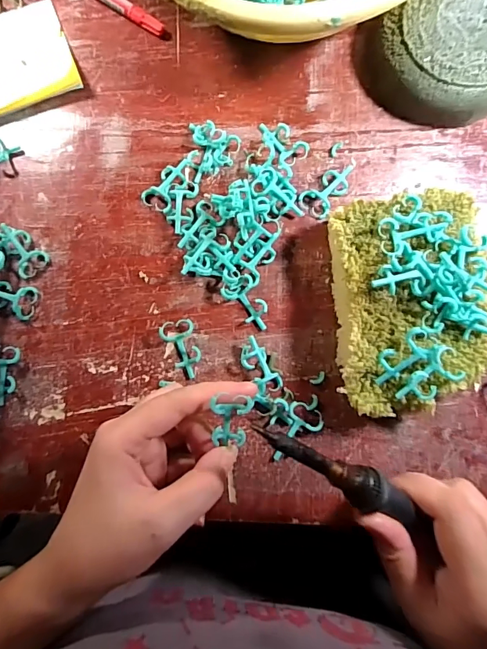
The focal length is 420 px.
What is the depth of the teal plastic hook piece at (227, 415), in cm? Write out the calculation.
Edges: (239, 400), (239, 448)
Actual size ≈ 2.8 cm
Size in pixels = 448 - 400 = 48 px
Distance = focal length × actual size / size in pixels = 420 × 2.8 / 48 = 24.5 cm
